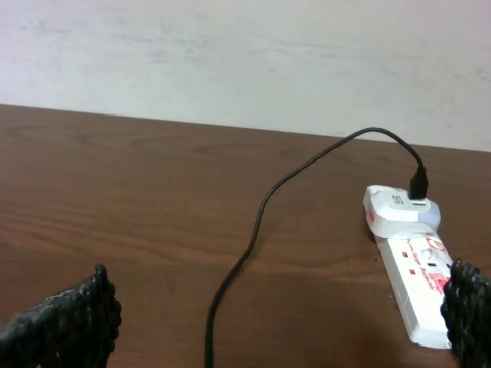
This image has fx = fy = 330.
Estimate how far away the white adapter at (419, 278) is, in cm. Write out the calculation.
True span: about 15.5 cm
Opposite edges: (396, 188), (437, 347)
Span in the image = sqrt((437 - 396)^2 + (347 - 188)^2) = 164 px
Depth = focal length * true span / span in the image = 330 * 15.5 / 164 = 31.2 cm
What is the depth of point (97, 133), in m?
0.549
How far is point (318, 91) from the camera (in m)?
0.578
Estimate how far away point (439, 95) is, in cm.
57.4
